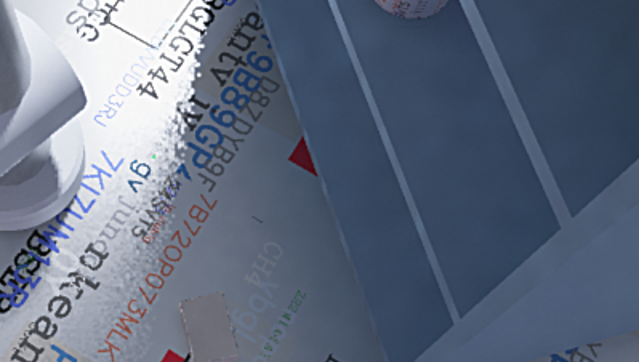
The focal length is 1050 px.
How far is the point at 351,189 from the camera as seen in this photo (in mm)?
798

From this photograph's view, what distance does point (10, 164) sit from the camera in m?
0.66

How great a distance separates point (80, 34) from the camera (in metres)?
0.82

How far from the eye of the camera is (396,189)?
803mm

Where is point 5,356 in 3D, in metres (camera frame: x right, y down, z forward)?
(-0.220, 0.124, 0.725)

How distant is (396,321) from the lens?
2.512 feet

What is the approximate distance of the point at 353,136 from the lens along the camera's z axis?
2.670 feet

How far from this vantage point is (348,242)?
0.78 metres

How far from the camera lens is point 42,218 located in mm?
752

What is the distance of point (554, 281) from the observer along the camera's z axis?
494 millimetres
